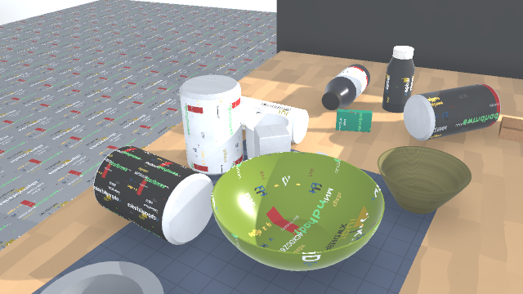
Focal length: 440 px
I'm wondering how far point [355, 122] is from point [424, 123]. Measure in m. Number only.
0.098
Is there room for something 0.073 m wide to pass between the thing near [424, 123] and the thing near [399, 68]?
nope
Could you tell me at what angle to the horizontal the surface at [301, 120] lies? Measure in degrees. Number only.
89
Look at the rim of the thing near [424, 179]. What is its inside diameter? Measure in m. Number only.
0.093
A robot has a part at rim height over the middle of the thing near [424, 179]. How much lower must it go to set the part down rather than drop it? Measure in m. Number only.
0.039
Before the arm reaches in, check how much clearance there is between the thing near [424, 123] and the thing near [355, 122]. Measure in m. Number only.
0.045
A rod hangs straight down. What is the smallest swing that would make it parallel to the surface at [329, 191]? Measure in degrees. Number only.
40
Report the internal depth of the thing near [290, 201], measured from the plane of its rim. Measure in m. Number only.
0.058
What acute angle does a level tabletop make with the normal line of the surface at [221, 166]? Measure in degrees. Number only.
0
